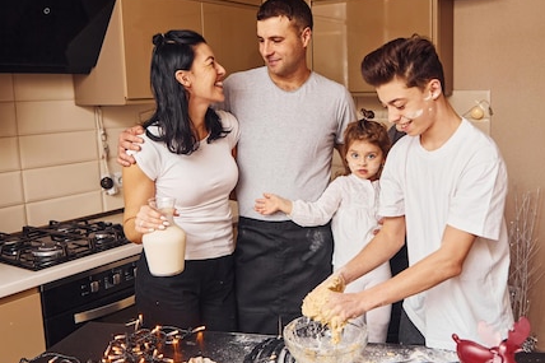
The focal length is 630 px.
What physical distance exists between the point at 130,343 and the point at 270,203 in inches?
32.6

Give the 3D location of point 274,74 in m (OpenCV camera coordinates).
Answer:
(0.01, -0.40, 2.37)

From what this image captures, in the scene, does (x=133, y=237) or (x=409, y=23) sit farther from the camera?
(x=409, y=23)

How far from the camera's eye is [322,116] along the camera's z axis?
94.0 inches

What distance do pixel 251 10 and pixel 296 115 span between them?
4.27 feet

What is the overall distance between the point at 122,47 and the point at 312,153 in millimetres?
968

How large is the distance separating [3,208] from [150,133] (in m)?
1.08

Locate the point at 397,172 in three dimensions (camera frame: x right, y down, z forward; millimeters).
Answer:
(369, -26, 1818)

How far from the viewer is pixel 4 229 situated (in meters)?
2.77

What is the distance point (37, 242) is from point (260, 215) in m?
0.93

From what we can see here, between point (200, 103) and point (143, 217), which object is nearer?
point (143, 217)

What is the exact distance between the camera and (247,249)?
2.42 metres

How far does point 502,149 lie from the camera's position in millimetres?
3303

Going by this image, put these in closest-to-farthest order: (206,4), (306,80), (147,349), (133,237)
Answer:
(147,349) < (133,237) < (306,80) < (206,4)

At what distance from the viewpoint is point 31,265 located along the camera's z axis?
2348 millimetres

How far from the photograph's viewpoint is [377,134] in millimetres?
2287

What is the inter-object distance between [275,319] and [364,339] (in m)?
1.03

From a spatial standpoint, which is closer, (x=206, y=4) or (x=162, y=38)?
(x=162, y=38)

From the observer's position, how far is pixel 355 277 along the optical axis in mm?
1778

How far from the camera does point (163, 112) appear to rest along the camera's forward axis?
2063 mm

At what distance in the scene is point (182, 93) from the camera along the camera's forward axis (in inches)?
81.1

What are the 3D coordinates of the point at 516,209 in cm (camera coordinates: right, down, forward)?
(131, 15, 327)

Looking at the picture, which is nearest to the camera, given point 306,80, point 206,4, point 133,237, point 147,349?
point 147,349
